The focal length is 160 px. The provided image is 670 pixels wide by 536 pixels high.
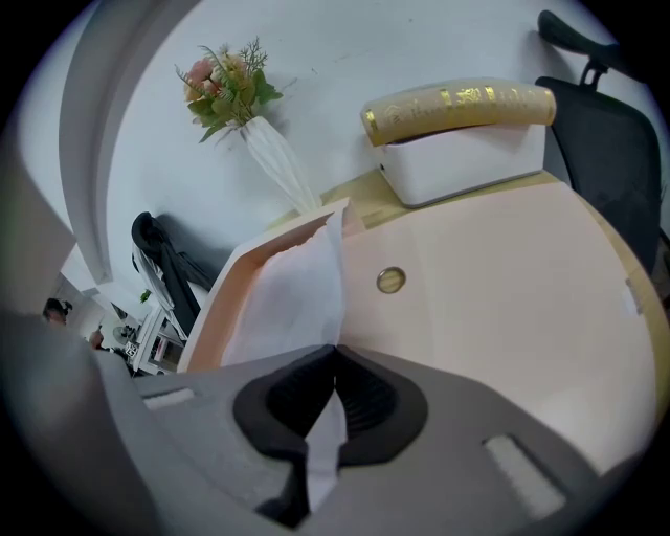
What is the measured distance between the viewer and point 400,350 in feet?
0.37

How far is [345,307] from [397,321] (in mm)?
52

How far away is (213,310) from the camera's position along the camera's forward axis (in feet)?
0.58

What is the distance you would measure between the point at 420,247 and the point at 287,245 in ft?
0.55

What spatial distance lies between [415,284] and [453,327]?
51mm

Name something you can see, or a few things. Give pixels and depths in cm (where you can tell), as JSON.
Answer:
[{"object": "open pale-pink card folder", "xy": [503, 293]}, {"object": "small round brass snap", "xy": [392, 280], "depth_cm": 15.2}]

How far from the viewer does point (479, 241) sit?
125 mm

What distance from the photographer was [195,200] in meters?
0.38

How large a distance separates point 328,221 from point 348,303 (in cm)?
9.0

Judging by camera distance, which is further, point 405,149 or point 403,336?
point 405,149

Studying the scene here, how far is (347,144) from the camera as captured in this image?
299 millimetres

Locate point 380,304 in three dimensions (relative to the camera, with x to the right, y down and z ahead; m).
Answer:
(0.042, 0.034, 0.143)

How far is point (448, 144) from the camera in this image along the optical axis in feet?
0.41

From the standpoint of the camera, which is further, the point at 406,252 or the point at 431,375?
the point at 406,252

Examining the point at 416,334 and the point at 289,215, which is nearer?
the point at 416,334

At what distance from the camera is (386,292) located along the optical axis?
147mm

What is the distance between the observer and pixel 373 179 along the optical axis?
1.014 ft

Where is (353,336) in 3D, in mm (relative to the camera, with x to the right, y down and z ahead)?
(16, 62, 136)
